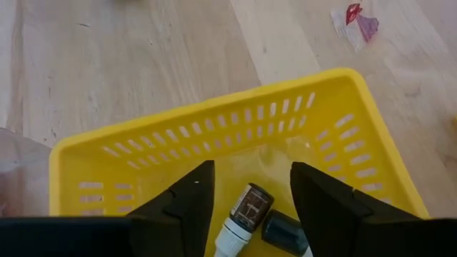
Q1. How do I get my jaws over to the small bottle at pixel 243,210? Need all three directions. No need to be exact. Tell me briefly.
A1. Head 3 millimeters to the left, 35 millimeters down and 13 millimeters forward.

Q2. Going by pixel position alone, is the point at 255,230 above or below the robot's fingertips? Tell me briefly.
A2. In the image, the point at 255,230 is below the robot's fingertips.

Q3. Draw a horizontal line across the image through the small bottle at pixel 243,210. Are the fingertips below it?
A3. No.

